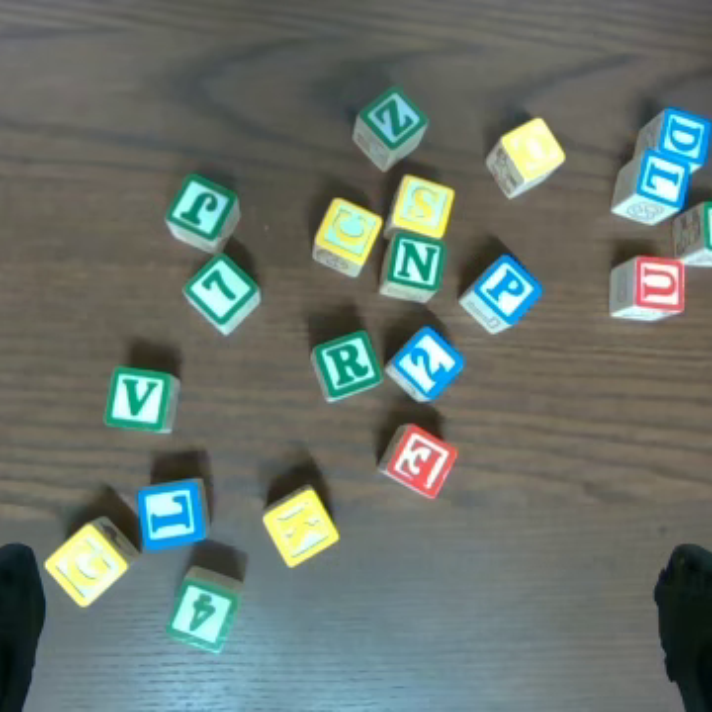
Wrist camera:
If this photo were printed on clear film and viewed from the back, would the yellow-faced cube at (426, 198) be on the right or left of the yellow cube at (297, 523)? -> Left.
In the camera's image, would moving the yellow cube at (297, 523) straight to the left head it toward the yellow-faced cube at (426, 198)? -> No.
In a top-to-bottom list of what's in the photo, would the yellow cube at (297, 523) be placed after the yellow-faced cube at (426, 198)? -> Yes.
